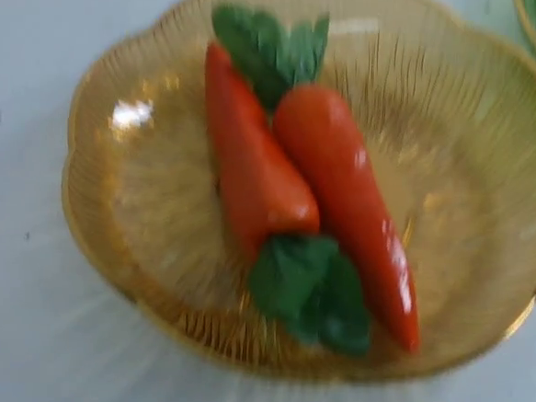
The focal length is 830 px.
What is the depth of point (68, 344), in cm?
36.2
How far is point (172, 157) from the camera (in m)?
0.383
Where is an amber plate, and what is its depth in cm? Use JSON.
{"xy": [450, 94], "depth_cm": 39.9}
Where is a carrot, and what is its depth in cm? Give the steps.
Pixel: (315, 128)
Endpoints: (329, 232), (384, 202)
Size in the image = √((384 - 329)² + (232 - 202)²) = 63 px
True size ≈ 2.4 cm
Depth = focal length × true size / size in the image = 830 × 2.4 / 63 = 31.6 cm
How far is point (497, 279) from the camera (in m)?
0.343
